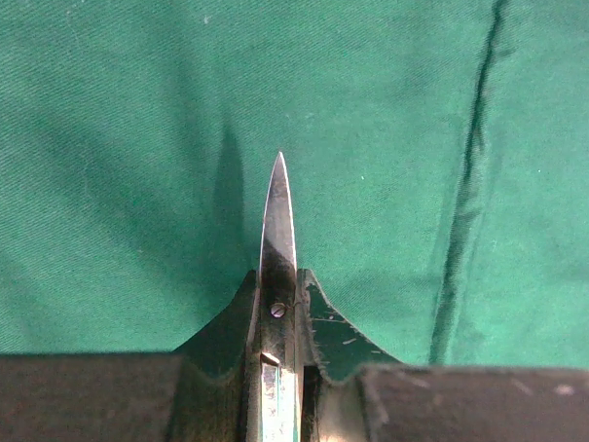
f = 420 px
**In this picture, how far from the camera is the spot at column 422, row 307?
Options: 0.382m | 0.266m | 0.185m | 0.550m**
0.185m

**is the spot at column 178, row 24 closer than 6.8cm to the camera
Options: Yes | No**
No

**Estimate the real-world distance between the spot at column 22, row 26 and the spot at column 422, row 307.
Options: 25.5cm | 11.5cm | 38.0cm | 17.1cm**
17.1cm

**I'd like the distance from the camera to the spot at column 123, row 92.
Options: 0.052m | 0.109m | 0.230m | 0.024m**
0.109m

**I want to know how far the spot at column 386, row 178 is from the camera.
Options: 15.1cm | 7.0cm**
15.1cm

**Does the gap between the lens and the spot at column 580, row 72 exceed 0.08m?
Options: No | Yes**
Yes

